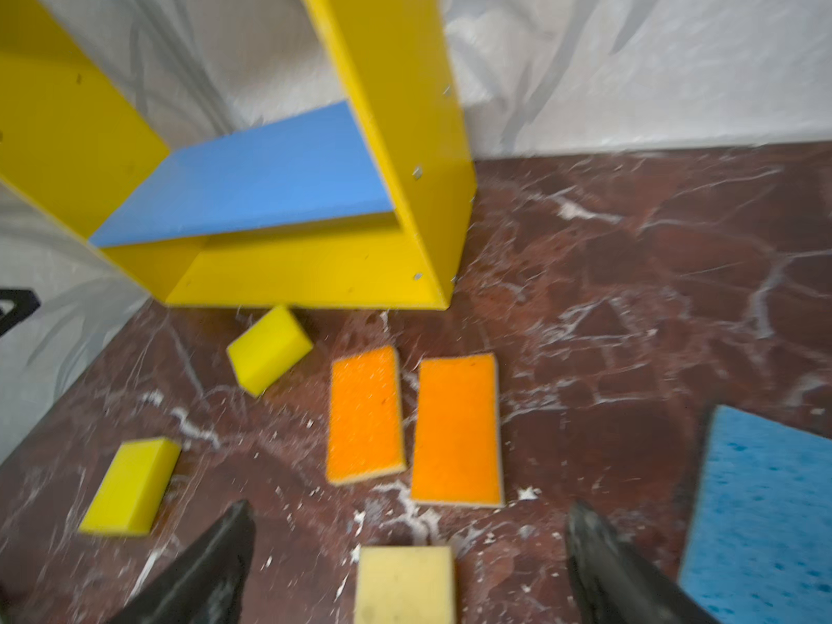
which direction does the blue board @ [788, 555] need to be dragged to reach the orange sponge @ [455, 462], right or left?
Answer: left
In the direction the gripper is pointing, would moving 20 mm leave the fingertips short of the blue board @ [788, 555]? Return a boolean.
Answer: true
